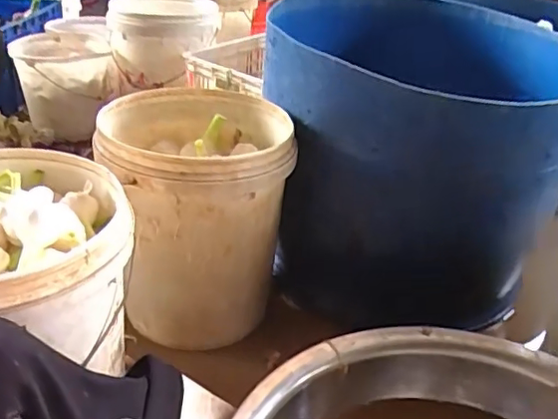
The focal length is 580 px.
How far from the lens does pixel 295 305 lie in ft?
3.805

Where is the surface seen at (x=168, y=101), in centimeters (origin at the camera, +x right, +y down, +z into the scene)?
(-21.2, -20.8, 111.1)

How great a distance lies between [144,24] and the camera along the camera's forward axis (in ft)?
5.158

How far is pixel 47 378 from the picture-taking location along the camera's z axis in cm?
52.7

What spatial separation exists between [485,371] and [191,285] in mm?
468

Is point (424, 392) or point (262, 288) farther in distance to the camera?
point (262, 288)

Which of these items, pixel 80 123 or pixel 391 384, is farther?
pixel 80 123

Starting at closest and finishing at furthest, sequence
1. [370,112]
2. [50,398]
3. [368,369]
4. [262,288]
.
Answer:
[50,398] → [368,369] → [370,112] → [262,288]

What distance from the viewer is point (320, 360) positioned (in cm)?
77.1

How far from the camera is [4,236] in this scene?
2.232 ft

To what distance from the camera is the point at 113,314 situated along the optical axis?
714mm

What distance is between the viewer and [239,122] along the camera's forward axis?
1095mm

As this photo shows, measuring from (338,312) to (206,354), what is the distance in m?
0.297

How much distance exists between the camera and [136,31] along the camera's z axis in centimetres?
159.4

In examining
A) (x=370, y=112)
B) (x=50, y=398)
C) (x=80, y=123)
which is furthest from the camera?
(x=80, y=123)

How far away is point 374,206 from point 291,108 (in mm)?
231

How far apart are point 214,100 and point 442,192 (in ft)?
1.485

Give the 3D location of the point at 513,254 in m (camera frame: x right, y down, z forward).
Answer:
(0.423, 0.082, 1.055)

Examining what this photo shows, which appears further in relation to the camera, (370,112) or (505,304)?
(505,304)

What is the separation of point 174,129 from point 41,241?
0.495 m

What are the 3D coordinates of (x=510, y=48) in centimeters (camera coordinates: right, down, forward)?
(52.4, -36.4, 132.7)

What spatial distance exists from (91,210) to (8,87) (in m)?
1.170

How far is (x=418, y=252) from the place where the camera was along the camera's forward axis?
1094mm
